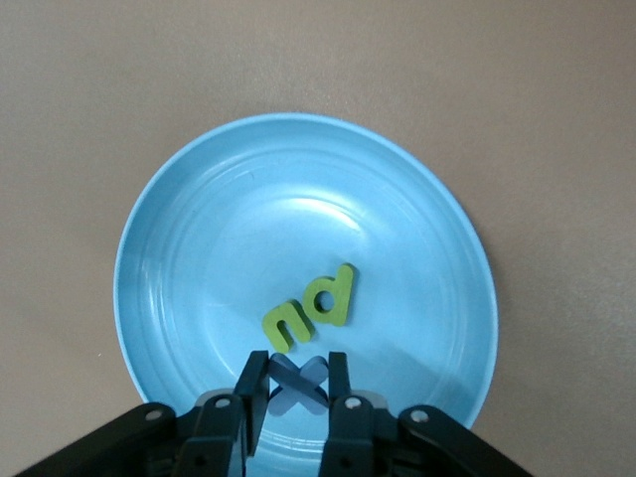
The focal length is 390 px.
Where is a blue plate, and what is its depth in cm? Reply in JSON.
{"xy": [274, 199], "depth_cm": 20.1}
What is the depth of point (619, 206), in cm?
16.9
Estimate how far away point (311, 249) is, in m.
0.20
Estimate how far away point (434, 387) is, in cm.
18.6
